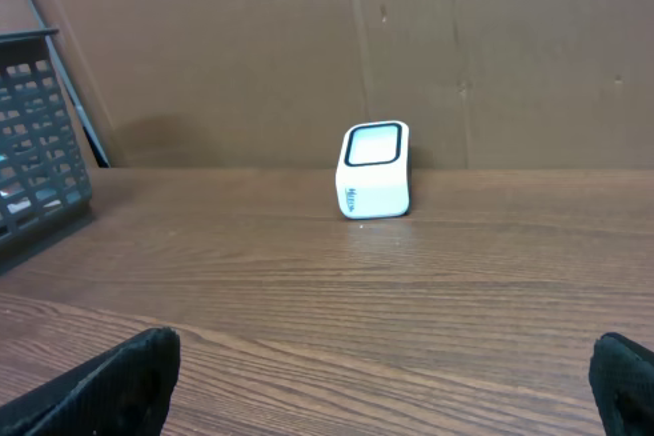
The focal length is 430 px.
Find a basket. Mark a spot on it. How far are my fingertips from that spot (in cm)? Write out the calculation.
Where the fingertips would meet: pixel (385, 353), depth ≈ 9.5 cm
Basket: pixel (27, 184), depth ≈ 57.5 cm
Ahead = object depth - fingertip depth = 57.5 - 9.5 = 48.0 cm
Right of the fingertips ≈ -48.3 cm
Down from the fingertips ≈ -4.8 cm
Straight-line distance = √(ahead² + right² + down²) = √(48.0² + (-48.3)² + (-4.8)²) = 68.3 cm
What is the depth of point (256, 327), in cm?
39.2
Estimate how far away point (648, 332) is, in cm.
31.9
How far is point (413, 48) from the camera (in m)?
0.599
